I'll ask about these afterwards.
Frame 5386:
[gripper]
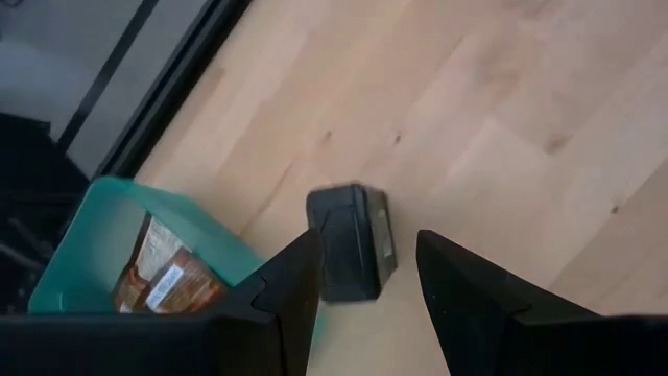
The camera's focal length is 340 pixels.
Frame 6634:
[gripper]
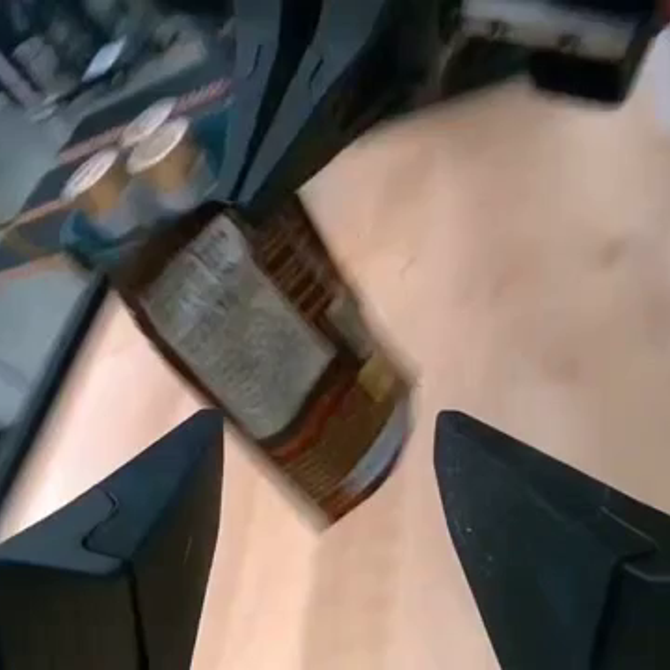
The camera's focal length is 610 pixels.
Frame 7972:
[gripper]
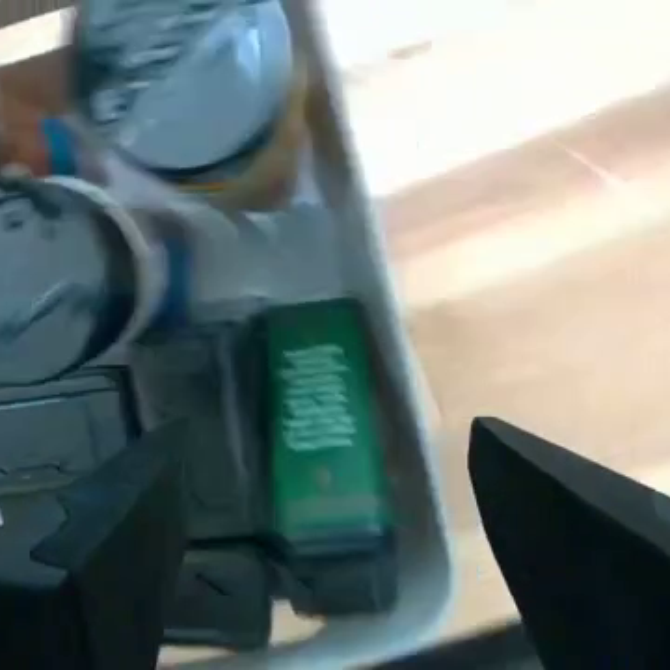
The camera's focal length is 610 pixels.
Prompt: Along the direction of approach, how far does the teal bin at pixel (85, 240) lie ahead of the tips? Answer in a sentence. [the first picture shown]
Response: The approach depth from the fingertips to the teal bin at pixel (85, 240) is about 11.4 centimeters.

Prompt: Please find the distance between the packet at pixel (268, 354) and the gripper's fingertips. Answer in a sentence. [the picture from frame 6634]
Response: The straight-line distance between the gripper tips and the packet at pixel (268, 354) is 8.5 centimeters.

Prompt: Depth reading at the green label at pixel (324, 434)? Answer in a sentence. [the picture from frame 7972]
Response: The camera's distance to the green label at pixel (324, 434) comes out to 15.7 centimeters.

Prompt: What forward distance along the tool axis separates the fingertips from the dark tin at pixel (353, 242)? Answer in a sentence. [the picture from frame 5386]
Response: The approach-axis offset between the TCP and the dark tin at pixel (353, 242) is 4.4 centimeters.

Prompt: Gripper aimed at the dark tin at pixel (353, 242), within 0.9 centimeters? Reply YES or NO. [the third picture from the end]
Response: NO

